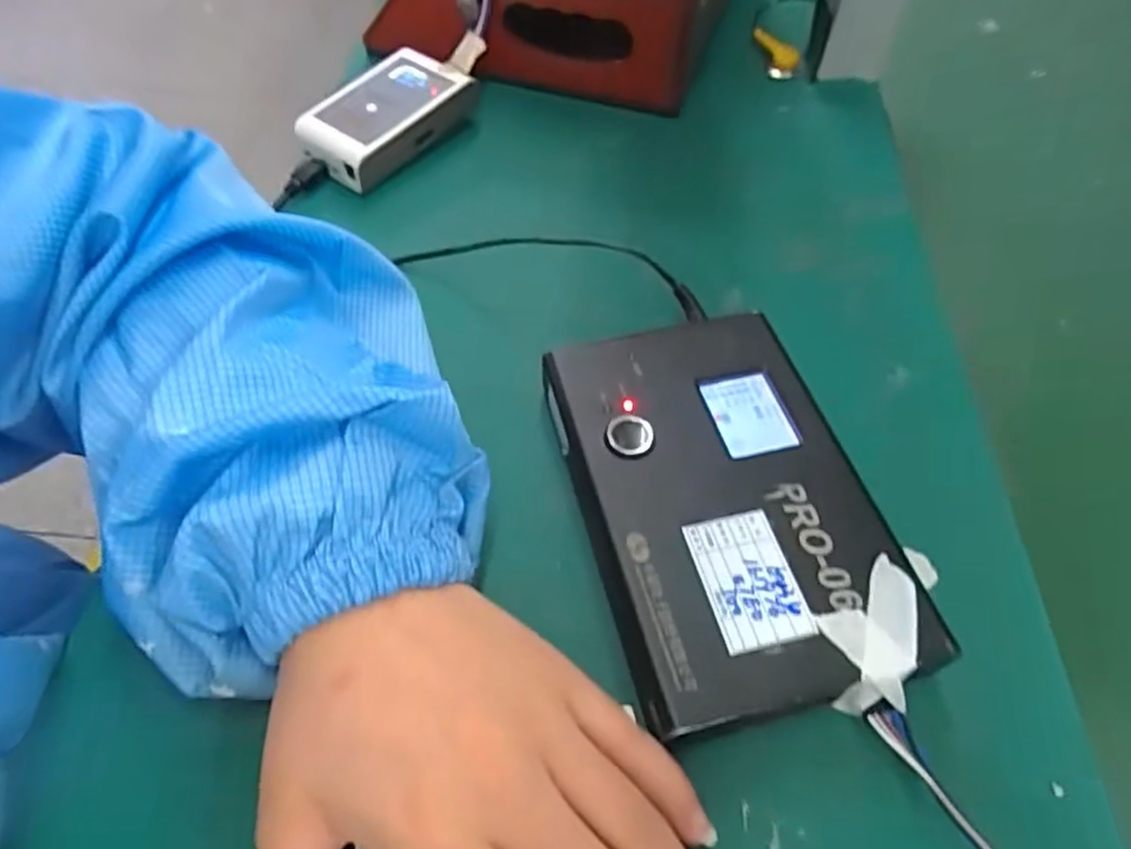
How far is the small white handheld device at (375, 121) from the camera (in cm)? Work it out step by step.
Edges: (331, 177), (470, 76)
True span ~ 9.8 cm
Span in the image = sqrt((470 - 331)**2 + (177 - 76)**2) = 172 px
Focal length ~ 710 px
Depth = focal length * true span / span in the image = 710 * 9.8 / 172 = 40.5 cm
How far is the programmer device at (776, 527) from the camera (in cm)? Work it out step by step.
Edges: (684, 323), (802, 709)
True span ~ 14.9 cm
Span in the image = sqrt((802 - 684)**2 + (709 - 323)**2) = 404 px
Depth = focal length * true span / span in the image = 710 * 14.9 / 404 = 26.2 cm
